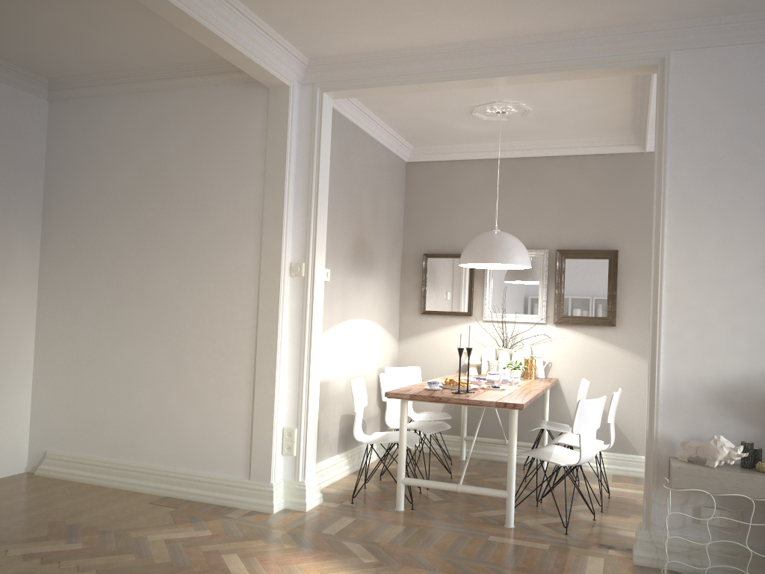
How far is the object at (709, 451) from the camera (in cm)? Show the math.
Opposite edges: (677, 458), (742, 447)
Actual size ≈ 31.3 cm
Size in pixels = √((742 − 677)² + (458 − 447)²) = 66 px
Focal length ≈ 660 px
Depth = focal length × actual size / size in pixels = 660 × 31.3 / 66 = 313.0 cm
